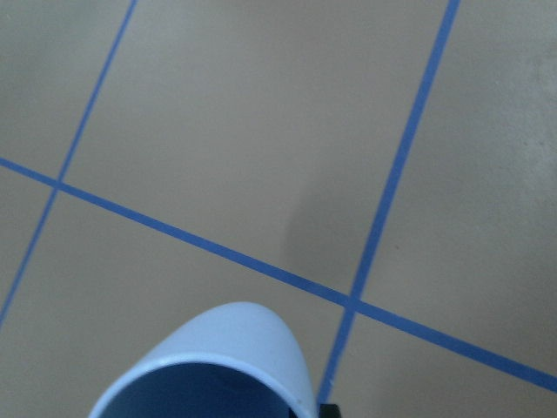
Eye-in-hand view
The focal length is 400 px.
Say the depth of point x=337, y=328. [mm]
334
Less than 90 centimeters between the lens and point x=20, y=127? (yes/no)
yes
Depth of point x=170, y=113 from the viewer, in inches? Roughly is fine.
18
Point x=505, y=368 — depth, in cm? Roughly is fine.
29
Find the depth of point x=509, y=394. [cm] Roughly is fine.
28
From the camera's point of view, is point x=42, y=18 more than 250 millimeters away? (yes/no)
yes
